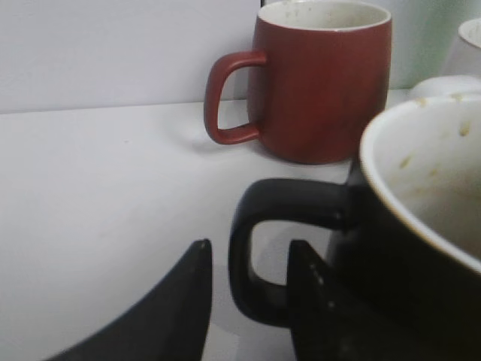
EE-frame delta to the cup at 421,256	Right: 32 mm / up: 35 mm / back: 39 mm
the dark red mug at 323,83 L/R of the gripper	Right
Camera frame vertical offset sign from the tool axis for the dark red mug at 323,83	Up
